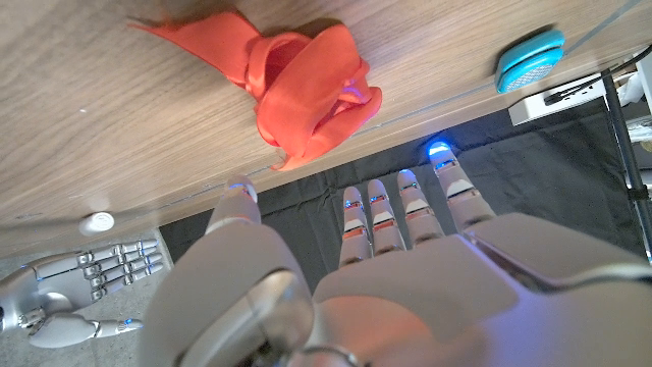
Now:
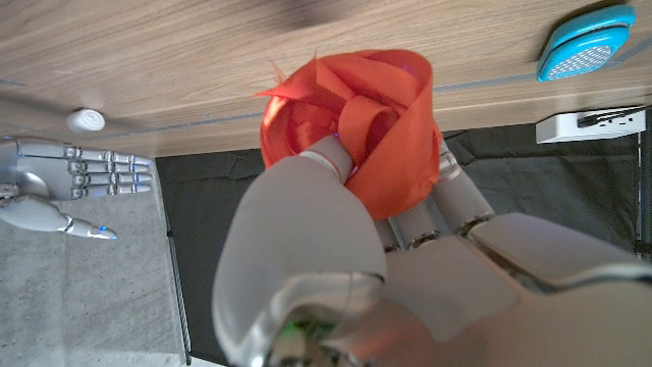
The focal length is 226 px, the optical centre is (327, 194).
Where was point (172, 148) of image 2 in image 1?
[174, 216]
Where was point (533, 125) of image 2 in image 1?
[506, 110]
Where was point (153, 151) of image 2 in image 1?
[156, 223]
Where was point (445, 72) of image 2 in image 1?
[417, 102]
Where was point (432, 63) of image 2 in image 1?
[403, 101]
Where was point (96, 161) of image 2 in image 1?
[107, 258]
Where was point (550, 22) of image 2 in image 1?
[495, 53]
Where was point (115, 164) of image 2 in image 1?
[125, 255]
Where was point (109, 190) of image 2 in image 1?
[125, 280]
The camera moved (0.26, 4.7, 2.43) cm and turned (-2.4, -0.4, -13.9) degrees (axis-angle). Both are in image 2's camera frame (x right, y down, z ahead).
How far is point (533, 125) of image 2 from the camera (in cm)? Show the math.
Same point in image 1: (506, 110)
Lens distortion: small
Corrected for the turn = (506, 110) rotated by (2.4, 0.4, 13.9) degrees = (527, 145)
Shift in y = 145 - 125 = 20 px
Pixels from centre = 145 - 194 = -49 px
Depth = (focal length * move down - pixels from centre * move ahead) / shift = (226 * 4.7 - (-49) * 2.43) / 20 = (1062.2 - (-119.07)) / 20 = 1181.27 / 20 = 59.1 cm
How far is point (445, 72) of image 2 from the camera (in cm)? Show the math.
Same point in image 1: (417, 102)
Lens distortion: small, but non-square pixels can throw off triangulation
Depth ≈ 30.1 cm
